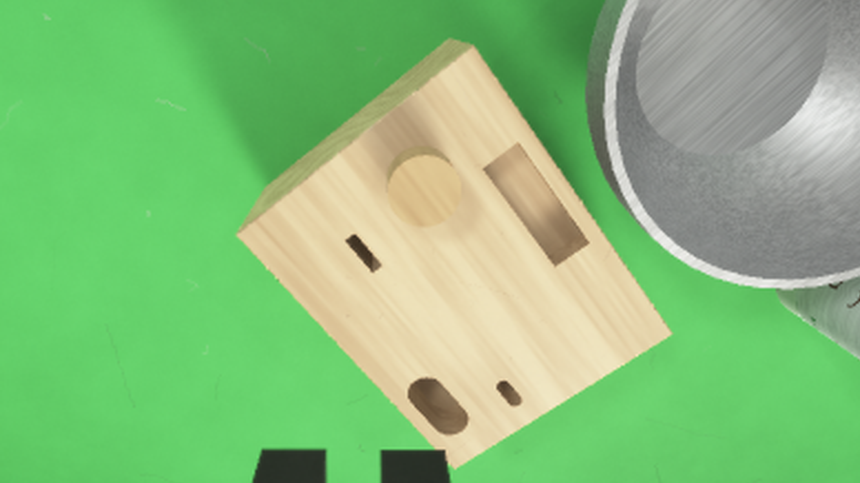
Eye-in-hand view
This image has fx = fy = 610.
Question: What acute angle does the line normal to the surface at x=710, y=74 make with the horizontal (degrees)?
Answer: 90°

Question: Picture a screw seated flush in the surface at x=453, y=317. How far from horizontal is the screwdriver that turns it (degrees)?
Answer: 90°

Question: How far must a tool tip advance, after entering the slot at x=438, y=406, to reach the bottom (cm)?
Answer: 2 cm

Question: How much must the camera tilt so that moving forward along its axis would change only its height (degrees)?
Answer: 21°

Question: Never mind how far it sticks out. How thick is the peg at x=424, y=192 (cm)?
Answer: 2 cm

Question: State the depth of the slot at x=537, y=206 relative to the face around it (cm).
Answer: 1 cm

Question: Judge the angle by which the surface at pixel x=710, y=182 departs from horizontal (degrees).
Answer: 42°

